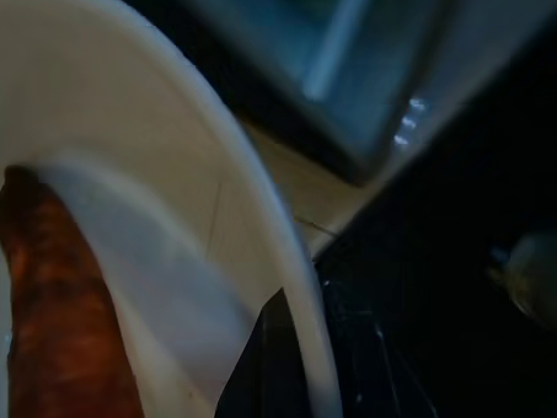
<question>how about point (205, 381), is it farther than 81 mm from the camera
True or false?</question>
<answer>true</answer>
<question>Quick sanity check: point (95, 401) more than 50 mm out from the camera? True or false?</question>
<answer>true</answer>
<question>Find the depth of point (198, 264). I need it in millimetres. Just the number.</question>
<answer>125</answer>
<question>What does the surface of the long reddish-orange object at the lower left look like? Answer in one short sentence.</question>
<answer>It looks uneven, with darker bands and patches across it.</answer>
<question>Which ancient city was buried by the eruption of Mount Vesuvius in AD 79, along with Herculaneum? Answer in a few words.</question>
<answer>The Roman city of Pompeii</answer>
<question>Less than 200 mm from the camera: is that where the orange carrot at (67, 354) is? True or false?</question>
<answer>true</answer>
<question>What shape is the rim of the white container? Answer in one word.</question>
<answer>Curved</answer>
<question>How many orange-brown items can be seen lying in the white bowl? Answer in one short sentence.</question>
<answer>There is one orange-brown item in the bowl.</answer>
